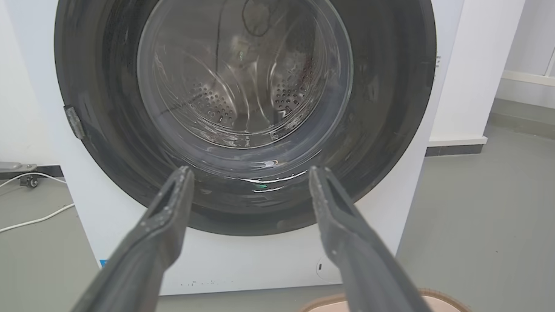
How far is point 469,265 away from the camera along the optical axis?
2.499 ft

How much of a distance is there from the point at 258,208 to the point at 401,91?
280 mm

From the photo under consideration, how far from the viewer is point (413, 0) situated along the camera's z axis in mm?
362

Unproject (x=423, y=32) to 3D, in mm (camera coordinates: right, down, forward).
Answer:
(180, -154, 378)

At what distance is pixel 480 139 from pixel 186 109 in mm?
1260

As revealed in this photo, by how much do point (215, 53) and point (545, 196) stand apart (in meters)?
1.17

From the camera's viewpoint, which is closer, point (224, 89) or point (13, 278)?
point (224, 89)

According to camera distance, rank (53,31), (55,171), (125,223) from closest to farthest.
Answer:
(53,31)
(125,223)
(55,171)

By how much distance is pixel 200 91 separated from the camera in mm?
489

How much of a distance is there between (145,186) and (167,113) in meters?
0.12

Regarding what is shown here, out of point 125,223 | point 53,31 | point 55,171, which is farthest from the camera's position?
point 55,171

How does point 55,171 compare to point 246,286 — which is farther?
point 55,171

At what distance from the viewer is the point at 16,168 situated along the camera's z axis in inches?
41.66

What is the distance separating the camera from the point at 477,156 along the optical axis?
4.206ft

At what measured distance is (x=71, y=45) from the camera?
364mm

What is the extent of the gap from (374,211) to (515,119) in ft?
4.62

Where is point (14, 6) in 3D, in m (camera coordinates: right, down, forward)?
(-0.338, -0.193, 0.352)

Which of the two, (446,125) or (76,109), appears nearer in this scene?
(76,109)

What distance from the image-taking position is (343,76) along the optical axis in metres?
0.44

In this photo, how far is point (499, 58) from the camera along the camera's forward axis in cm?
111.1

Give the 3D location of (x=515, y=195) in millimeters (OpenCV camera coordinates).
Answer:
(794, 134, 1023)

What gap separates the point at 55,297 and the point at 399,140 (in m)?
0.81

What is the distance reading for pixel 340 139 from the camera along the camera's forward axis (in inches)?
18.36
